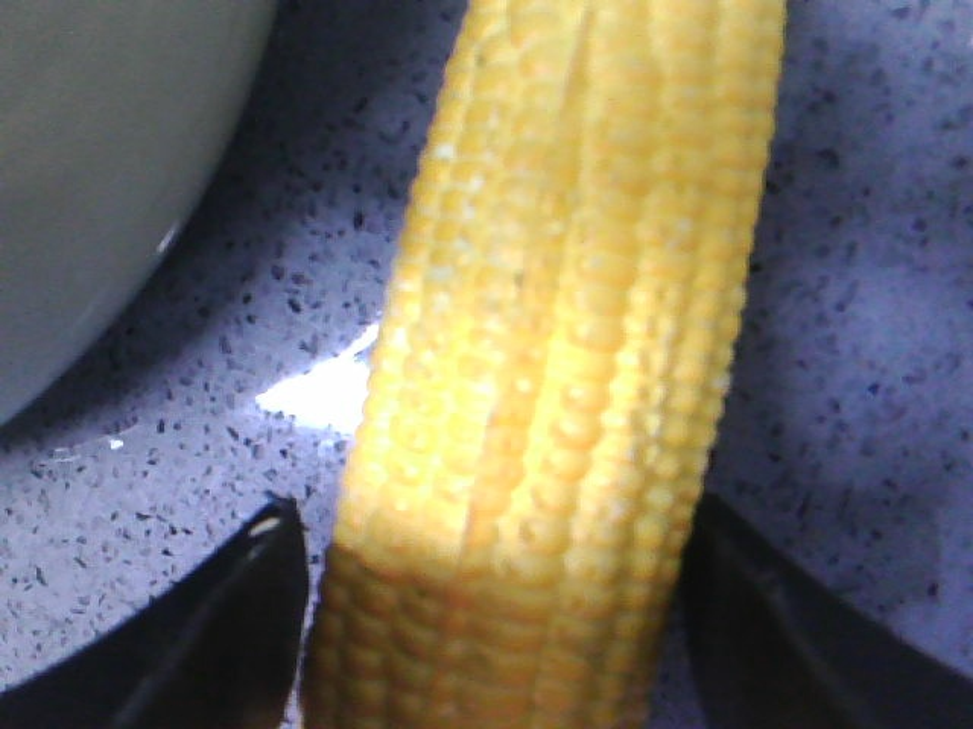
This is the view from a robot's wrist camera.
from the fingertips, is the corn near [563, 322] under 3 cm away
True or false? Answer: false
